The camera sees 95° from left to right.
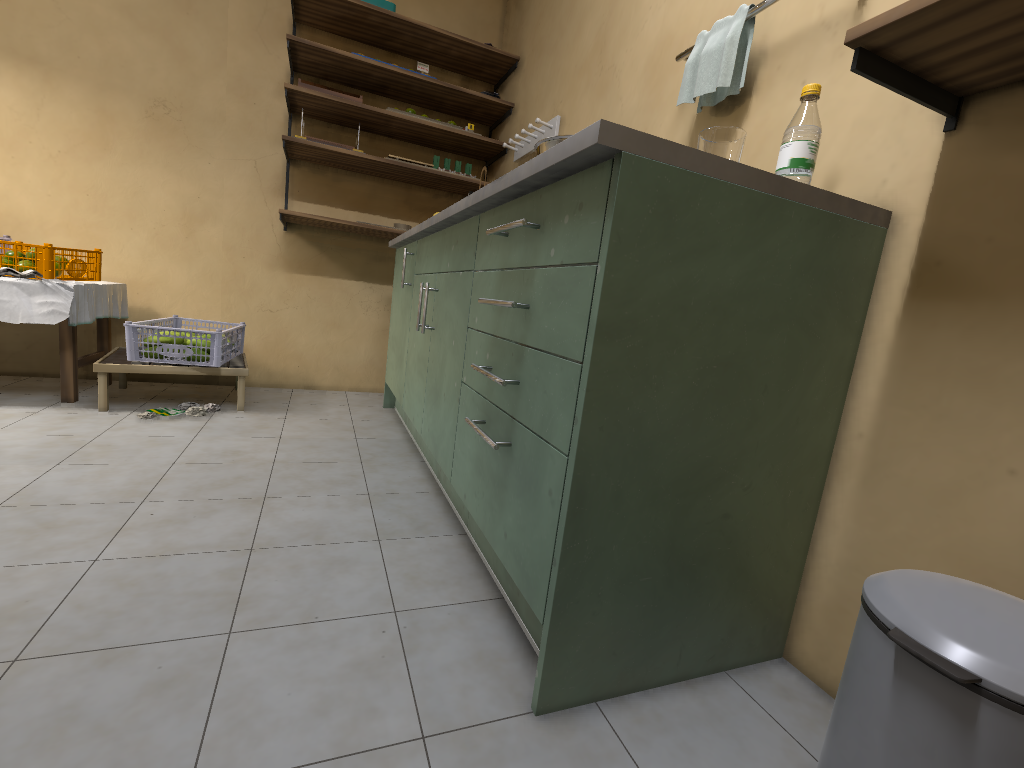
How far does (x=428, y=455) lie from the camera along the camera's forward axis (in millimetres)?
1863

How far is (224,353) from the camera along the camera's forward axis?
2.227 metres

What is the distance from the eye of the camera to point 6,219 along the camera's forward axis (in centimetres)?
223.9

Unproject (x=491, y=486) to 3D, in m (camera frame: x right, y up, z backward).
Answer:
(-0.044, -0.221, -1.021)

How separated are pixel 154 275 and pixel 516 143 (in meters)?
2.019

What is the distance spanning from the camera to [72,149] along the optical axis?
227.6cm

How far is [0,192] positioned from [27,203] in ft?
0.328

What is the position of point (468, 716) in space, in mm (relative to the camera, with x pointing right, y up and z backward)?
(-70, -536, -763)

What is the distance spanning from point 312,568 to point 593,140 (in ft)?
3.470

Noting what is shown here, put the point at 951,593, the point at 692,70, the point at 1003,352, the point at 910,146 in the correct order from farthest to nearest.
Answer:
the point at 692,70 → the point at 910,146 → the point at 1003,352 → the point at 951,593

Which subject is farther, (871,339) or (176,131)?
(176,131)

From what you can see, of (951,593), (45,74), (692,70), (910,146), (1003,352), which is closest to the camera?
(951,593)

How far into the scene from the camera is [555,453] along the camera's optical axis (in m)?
0.762

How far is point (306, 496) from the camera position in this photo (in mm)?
1462

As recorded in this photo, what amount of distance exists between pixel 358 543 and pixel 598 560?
729mm

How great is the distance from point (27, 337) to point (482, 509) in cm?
272.3

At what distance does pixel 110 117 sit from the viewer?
230.4cm

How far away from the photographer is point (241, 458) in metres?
1.693

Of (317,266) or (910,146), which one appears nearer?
(910,146)

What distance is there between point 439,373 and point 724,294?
3.117 ft

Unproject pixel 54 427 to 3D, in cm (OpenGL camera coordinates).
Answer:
(-170.2, -16.2, -175.9)

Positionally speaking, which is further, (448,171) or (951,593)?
(448,171)

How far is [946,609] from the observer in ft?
1.756
